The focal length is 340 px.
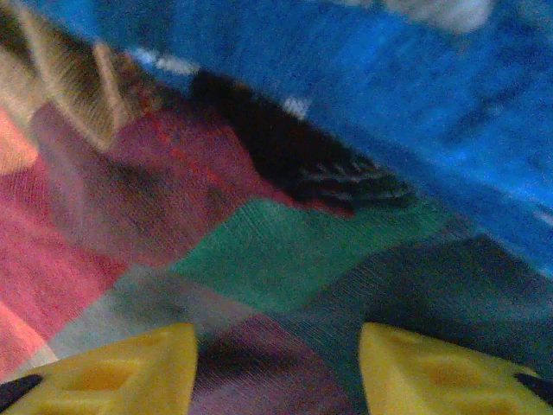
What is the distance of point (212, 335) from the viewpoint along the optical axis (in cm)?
9.8

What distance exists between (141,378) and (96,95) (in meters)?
0.058

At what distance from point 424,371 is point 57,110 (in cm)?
9.7

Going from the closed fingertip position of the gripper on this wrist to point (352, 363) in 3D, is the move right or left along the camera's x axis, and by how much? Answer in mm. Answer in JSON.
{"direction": "right", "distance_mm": 21}

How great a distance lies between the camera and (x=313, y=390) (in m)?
0.100

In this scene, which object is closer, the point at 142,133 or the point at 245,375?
the point at 142,133

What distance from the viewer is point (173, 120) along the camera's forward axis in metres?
0.070

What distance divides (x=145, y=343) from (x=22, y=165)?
2.25 inches

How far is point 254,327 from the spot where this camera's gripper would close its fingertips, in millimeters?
8

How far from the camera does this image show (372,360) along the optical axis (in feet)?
0.271

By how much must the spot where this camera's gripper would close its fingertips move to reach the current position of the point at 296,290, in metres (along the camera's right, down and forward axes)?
(0.004, -0.015, -0.008)

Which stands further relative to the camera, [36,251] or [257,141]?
[36,251]

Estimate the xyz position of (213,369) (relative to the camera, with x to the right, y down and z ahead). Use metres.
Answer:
(-0.019, 0.047, 0.100)

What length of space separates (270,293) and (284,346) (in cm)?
2.0

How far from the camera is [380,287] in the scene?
0.268ft

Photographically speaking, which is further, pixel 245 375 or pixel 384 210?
pixel 245 375

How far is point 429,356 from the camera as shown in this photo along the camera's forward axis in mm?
71

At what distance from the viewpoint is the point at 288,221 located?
0.076 m

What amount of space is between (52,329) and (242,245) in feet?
0.262

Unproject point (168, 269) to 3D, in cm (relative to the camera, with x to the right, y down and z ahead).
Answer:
(-2.8, 1.5, 8.9)

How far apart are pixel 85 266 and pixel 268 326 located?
0.055m

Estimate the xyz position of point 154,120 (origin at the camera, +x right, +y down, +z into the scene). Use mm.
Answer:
(-25, -19, 70)

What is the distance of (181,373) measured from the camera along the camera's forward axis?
0.080m

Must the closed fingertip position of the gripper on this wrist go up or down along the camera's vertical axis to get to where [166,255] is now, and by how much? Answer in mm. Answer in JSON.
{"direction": "up", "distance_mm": 24}

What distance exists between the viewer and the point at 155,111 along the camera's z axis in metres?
0.070
